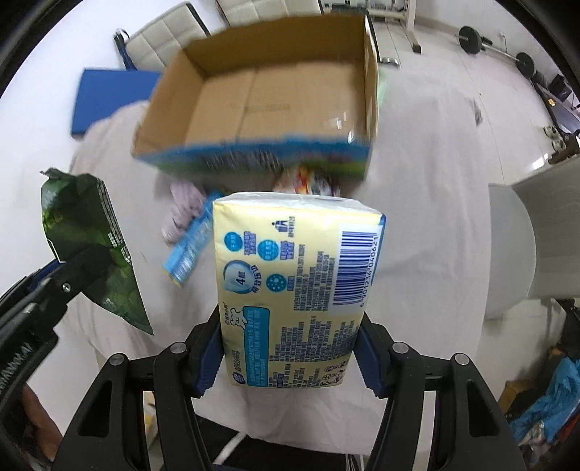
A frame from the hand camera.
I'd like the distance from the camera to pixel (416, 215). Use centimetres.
The camera is 22.0 centimetres from pixel (416, 215).
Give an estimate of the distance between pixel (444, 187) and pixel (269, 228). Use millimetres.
I get 246 millimetres.
